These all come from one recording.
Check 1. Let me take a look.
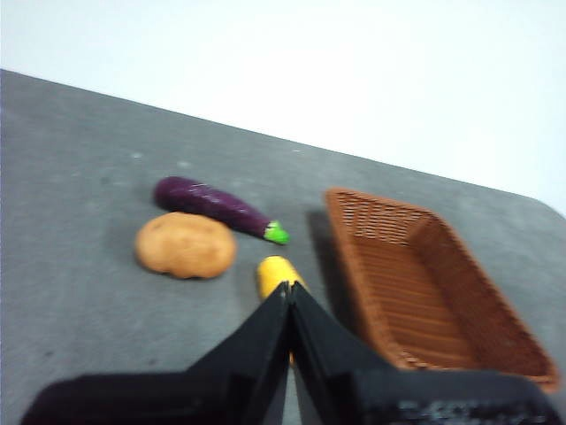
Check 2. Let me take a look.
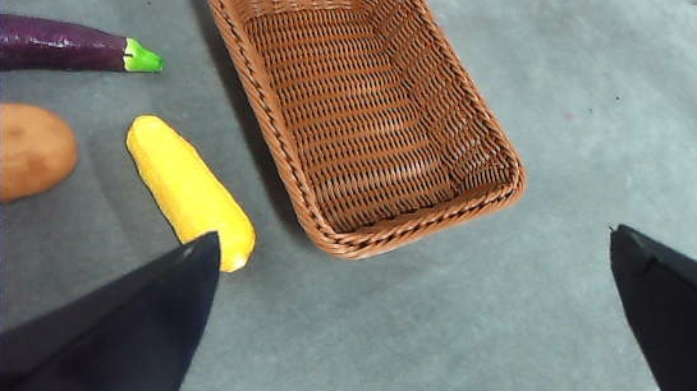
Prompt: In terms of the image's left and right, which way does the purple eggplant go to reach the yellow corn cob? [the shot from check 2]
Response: right

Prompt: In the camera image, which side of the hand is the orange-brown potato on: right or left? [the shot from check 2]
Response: left

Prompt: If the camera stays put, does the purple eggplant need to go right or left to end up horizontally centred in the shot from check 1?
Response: right

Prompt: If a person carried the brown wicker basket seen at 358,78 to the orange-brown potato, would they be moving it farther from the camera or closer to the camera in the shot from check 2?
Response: closer

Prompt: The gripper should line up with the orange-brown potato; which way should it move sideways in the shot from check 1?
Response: left

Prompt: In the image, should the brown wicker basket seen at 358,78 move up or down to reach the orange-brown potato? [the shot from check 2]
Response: down

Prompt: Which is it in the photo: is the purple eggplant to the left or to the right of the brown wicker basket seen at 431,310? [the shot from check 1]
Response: left

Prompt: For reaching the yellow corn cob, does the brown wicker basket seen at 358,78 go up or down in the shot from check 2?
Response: down

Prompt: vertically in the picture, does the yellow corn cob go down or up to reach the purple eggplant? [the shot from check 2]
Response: up

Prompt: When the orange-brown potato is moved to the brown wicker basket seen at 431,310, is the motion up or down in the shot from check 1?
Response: down

